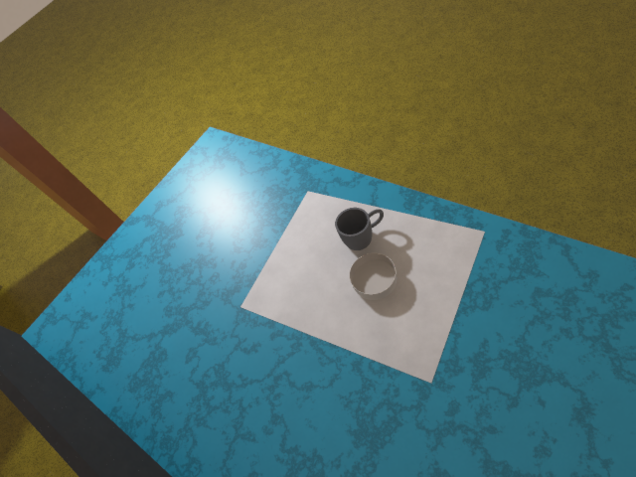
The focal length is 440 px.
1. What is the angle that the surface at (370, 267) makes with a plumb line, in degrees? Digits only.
89
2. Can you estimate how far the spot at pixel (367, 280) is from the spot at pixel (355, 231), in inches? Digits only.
5.9
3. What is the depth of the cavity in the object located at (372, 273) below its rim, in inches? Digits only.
1.1
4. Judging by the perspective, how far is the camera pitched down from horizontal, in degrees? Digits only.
53
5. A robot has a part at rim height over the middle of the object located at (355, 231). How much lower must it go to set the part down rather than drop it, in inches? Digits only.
2.9
